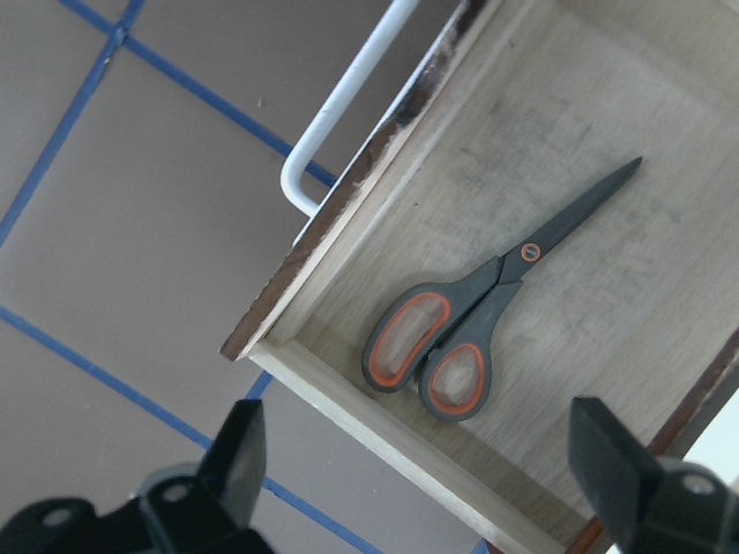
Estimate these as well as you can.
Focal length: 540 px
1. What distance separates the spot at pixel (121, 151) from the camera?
41.6cm.
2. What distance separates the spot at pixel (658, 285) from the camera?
30.7cm.
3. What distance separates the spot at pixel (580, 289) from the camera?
31.1cm.
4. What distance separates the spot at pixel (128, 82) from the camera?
41.0cm.
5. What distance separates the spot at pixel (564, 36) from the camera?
30.3cm.
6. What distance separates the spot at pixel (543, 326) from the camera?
31.3cm.
